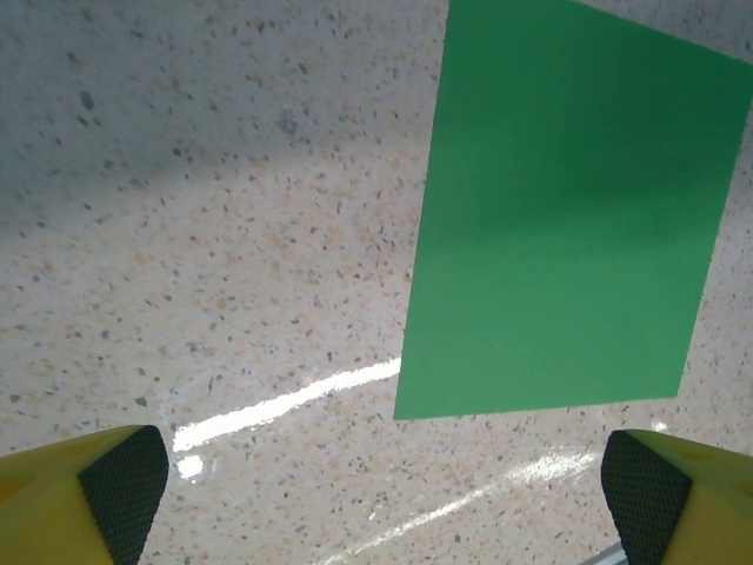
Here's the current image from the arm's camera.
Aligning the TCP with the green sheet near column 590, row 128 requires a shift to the right.
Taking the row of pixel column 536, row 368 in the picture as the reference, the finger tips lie below it.
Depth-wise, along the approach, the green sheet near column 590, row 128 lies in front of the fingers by 16.3 cm.
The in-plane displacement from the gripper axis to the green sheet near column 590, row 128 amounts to 9.9 cm right and 3.9 cm up.
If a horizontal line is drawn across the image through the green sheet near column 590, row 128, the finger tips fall below it.
